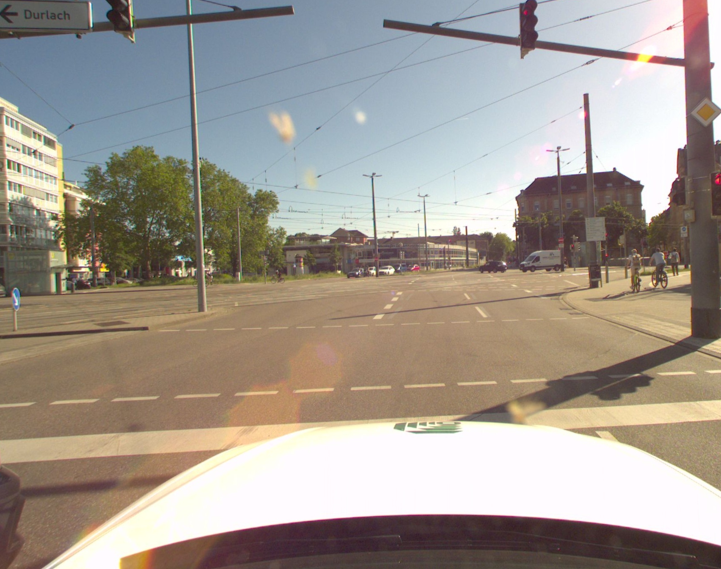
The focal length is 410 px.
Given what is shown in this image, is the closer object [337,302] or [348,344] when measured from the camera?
[348,344]

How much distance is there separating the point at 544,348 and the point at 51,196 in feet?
256

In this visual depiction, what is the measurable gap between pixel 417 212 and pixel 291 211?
915 cm

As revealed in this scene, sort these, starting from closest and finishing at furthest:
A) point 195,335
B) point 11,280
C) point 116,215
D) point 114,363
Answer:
point 114,363
point 195,335
point 11,280
point 116,215

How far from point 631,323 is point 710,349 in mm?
3131

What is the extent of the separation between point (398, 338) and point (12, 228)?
220 feet

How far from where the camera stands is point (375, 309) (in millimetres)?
14994

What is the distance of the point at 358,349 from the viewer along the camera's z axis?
777 centimetres

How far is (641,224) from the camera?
67518mm

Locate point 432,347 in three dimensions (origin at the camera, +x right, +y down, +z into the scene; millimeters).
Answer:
(1405, 1173, 7666)

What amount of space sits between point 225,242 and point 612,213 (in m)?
66.6

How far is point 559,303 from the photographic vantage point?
14.7 metres

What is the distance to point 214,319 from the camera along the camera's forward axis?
13.8 meters

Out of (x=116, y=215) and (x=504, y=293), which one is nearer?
(x=504, y=293)

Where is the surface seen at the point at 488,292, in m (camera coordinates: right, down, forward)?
(6.73, 0.41, 20.64)

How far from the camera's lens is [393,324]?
36.2 ft

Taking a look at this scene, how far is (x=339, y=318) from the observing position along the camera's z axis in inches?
502

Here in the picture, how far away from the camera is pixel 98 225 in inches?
2470

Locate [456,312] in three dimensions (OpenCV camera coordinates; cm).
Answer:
(319, 91, 1310)

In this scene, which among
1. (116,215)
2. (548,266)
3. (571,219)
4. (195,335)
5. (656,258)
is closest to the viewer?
(195,335)

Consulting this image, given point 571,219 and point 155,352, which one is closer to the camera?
point 155,352

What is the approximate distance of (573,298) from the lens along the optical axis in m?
16.0

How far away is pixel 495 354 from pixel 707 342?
13.0ft
